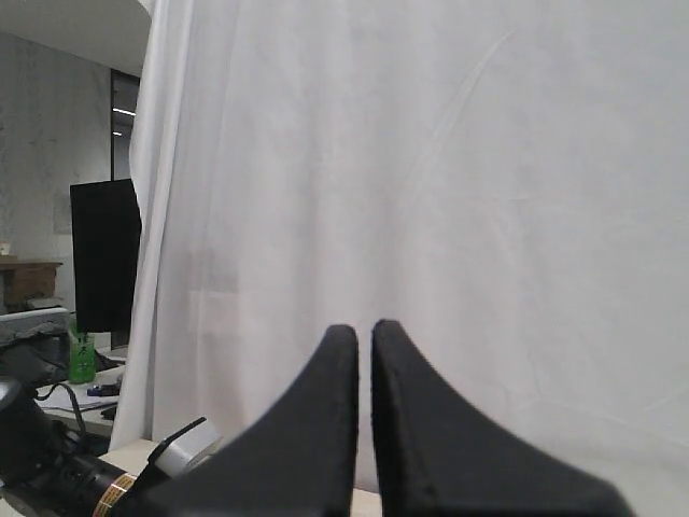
estimated depth of point column 668, row 195 (cm):
63.7
farther from lens, point column 25, row 237 or point column 333, row 341:
point column 25, row 237
camera range to point column 526, row 211 (cm):
71.3
estimated depth of point column 473, row 77 (cm):
75.2
depth reading for point column 200, row 179 (cm):
95.1
